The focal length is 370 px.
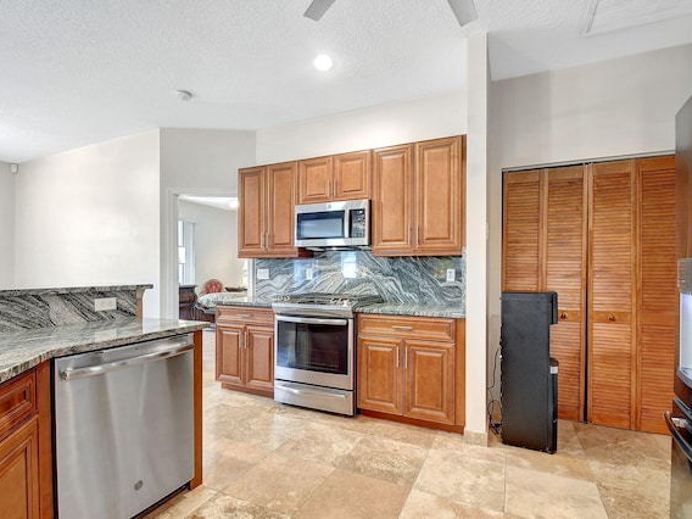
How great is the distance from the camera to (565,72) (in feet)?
9.31

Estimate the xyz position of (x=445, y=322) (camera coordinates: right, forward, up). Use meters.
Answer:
(0.72, 2.64, -0.45)

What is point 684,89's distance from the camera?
2.52 meters

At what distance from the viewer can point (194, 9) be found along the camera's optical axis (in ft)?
7.28

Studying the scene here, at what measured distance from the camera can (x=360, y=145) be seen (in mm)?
3615

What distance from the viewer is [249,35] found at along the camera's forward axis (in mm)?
2467

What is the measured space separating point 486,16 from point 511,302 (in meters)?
1.81

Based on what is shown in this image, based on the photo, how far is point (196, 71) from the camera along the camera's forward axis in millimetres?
2959

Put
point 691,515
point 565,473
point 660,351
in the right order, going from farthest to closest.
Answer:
point 660,351 > point 565,473 > point 691,515

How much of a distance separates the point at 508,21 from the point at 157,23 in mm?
2217

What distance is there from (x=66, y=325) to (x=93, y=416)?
0.70 meters

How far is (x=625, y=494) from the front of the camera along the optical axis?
1939mm

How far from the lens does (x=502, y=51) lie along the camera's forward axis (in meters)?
2.64

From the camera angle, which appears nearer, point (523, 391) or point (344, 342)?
point (523, 391)

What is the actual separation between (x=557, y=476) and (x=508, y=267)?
4.87ft

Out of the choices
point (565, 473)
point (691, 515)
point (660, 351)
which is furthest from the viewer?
point (660, 351)

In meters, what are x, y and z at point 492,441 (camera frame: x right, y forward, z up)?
(1.02, 2.55, -1.27)

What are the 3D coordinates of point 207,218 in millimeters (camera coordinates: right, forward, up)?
(-2972, 8017, 879)

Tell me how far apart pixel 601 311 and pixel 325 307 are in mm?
2089

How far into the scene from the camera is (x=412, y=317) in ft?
9.04

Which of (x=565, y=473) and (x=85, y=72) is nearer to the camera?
(x=565, y=473)

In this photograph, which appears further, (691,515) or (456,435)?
(456,435)

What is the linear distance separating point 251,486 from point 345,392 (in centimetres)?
104
